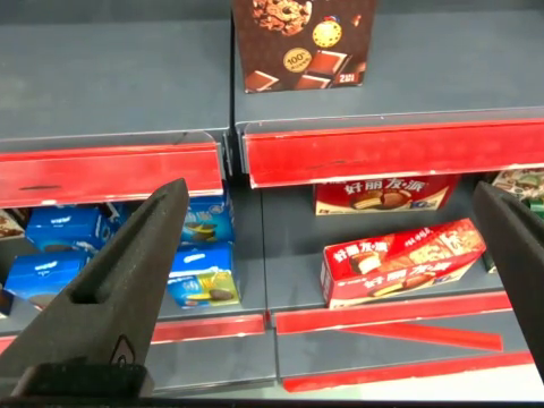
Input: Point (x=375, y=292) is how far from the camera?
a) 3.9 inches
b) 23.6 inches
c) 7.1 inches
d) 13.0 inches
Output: b
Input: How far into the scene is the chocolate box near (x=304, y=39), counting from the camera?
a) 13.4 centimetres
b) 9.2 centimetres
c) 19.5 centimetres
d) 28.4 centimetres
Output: d
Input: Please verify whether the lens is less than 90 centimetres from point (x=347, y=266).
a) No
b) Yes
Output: b
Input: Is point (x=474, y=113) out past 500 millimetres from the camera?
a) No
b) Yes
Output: a
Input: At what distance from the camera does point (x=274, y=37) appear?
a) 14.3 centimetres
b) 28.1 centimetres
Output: b
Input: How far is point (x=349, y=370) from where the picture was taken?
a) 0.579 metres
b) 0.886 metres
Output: b
